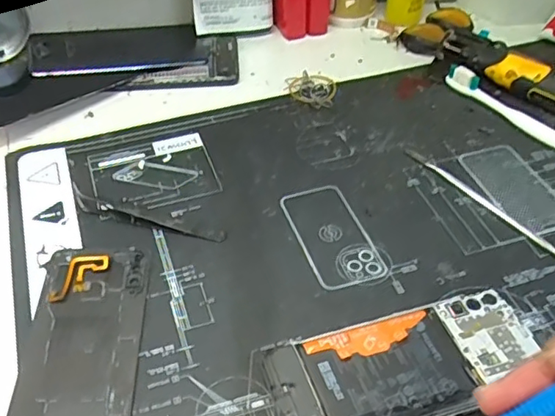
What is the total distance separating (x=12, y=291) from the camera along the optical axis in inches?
14.12

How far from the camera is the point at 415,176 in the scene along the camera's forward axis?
1.447 ft

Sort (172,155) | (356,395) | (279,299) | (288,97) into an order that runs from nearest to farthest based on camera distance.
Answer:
1. (356,395)
2. (279,299)
3. (172,155)
4. (288,97)

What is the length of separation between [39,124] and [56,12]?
0.411 ft

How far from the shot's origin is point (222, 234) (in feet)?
1.29

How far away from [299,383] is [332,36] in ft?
1.28

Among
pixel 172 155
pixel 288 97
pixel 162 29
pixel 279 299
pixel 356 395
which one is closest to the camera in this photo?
pixel 356 395

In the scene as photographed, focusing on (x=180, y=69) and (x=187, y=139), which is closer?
(x=187, y=139)

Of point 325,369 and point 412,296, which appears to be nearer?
point 325,369

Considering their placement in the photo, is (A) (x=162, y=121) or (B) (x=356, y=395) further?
(A) (x=162, y=121)

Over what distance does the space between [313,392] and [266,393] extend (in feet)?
0.09

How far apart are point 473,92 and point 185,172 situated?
259 mm

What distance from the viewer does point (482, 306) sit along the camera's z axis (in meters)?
0.35

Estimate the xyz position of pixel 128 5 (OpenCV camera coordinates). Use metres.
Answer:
(-0.144, -0.192, 0.555)

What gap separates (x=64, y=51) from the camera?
53.0cm

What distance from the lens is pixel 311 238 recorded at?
0.40 m

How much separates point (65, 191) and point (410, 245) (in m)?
0.26

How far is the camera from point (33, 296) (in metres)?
0.35

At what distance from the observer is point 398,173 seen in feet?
1.46

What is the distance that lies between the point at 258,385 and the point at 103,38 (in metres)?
0.39

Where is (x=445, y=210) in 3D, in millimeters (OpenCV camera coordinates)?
(120, 3, 417)

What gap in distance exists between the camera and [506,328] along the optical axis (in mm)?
336

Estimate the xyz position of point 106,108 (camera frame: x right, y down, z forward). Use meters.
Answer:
(-0.153, -0.087, 0.503)
